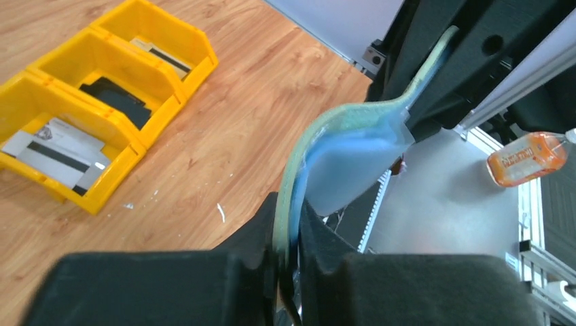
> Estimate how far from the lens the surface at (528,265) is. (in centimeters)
69.2 cm
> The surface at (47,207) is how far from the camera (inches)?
15.6 in
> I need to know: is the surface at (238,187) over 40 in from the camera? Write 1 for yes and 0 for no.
0
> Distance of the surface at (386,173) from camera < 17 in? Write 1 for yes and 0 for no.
0
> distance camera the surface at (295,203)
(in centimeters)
10.5 cm
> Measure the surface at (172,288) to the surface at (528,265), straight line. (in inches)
35.5 in
